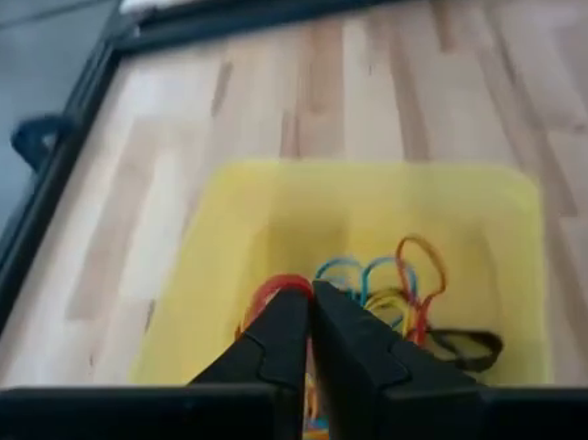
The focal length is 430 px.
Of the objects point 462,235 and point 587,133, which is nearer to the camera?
point 462,235

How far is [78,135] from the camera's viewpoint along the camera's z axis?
0.433 meters

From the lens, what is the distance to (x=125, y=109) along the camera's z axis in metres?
0.456

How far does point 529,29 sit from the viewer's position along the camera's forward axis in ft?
1.251

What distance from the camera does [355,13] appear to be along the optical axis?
1.488ft

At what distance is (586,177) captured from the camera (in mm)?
289

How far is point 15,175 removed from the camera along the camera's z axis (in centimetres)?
189.0

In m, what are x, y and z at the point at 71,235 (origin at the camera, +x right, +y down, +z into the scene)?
(-0.198, 0.014, 0.366)

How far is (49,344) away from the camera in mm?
307

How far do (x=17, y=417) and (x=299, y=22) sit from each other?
19.48 inches

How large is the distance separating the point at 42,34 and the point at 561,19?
10.006 ft

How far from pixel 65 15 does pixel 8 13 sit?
0.554m

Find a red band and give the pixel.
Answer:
[284, 281]

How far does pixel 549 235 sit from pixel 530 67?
0.527 ft

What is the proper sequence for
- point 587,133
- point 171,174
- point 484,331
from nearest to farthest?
point 484,331, point 587,133, point 171,174

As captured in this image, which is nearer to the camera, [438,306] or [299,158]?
[438,306]

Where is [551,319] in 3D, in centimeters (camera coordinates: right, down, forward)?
(14.4, 5.6, 24.5)

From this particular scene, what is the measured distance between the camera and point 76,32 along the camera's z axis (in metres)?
2.532
